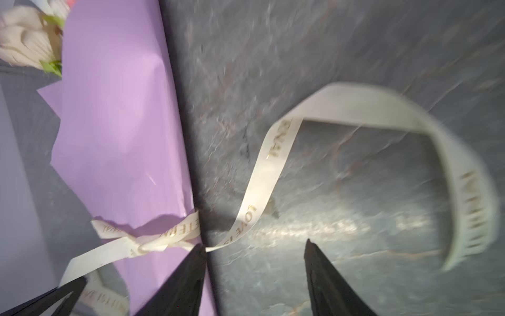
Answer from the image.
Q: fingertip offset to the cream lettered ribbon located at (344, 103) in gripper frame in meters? 0.070 right, then 0.057 up, then 0.074 forward
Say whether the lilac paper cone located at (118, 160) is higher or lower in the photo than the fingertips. higher
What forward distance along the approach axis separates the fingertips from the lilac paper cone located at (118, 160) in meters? 0.145
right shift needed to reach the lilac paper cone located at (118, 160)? nope
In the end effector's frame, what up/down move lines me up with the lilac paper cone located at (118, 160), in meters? 0.028 down
